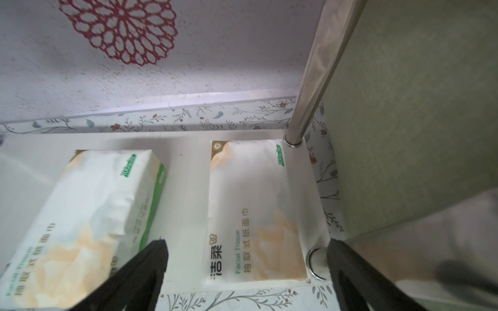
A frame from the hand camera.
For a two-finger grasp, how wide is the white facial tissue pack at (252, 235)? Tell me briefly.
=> About 3.3 inches.
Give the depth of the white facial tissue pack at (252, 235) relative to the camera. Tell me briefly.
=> Depth: 6.0 inches.
